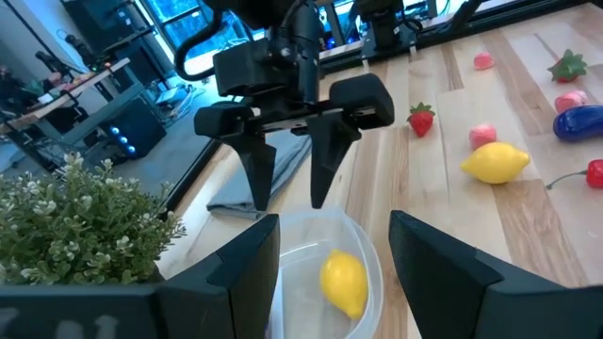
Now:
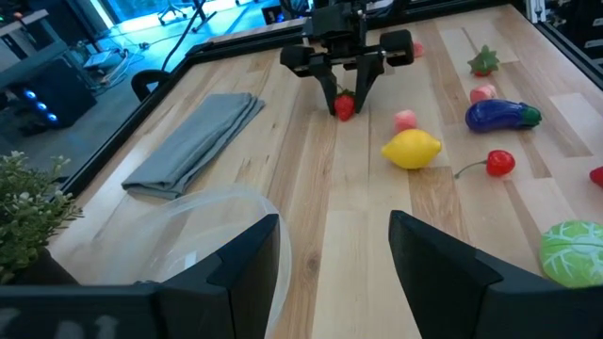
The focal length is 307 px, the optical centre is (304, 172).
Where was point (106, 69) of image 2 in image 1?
[174, 103]
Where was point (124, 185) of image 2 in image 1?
[208, 207]
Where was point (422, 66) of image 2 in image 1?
[493, 77]
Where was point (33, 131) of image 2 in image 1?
[116, 162]
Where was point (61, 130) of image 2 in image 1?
[138, 160]
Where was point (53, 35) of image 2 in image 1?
[133, 78]
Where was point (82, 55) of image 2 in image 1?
[154, 92]
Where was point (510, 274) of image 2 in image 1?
on the gripper
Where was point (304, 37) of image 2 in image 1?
[364, 59]
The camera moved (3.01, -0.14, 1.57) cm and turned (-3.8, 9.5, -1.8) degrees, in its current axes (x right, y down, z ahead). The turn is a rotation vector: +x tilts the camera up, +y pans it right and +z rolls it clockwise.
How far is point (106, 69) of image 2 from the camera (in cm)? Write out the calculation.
In image 1: (174, 103)
Lens distortion: small
With the camera's turn undone = (174, 103) rotated by (3.8, -9.5, 1.8) degrees = (108, 68)
Parallax in x = 108 - 106 = 2 px, too small to triangulate
Depth by eye ≈ 355.1 cm
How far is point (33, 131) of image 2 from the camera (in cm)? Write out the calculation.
In image 1: (116, 162)
Lens distortion: small
With the camera's turn undone = (116, 162) rotated by (3.8, -9.5, 1.8) degrees = (37, 131)
Parallax in x = 37 - 33 = 4 px, too small to triangulate
Depth by eye ≈ 293.0 cm
